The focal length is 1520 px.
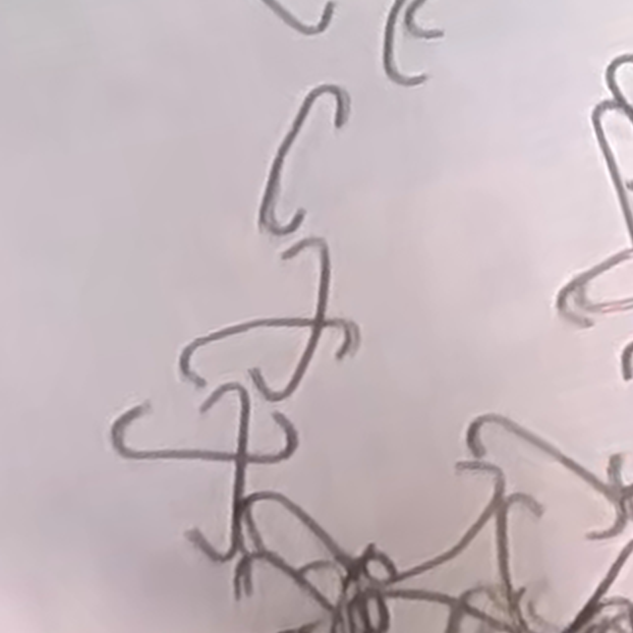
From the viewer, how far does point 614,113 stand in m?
0.377

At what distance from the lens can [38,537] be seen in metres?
0.360

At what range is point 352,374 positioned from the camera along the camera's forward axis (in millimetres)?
365

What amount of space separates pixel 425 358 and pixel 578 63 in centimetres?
8.6

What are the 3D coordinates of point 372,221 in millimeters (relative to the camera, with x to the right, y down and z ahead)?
(14, -24, 375)

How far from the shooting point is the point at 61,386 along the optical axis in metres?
0.369

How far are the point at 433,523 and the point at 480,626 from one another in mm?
26

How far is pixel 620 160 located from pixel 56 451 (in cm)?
15.4

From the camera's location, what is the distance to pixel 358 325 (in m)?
0.369

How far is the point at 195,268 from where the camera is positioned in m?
0.376

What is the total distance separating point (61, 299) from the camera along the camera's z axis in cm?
37.6

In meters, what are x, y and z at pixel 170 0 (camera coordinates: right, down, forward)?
(-0.038, -0.082, 0.394)

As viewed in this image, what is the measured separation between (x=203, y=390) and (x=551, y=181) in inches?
3.91

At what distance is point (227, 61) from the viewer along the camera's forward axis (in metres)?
0.388

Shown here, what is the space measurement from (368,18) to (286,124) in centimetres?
3.6

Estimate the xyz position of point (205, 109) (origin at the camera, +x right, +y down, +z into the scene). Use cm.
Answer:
(-2.8, -5.3, 38.6)

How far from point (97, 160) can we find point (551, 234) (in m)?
0.115

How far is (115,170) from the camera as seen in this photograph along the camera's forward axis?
15.16 inches
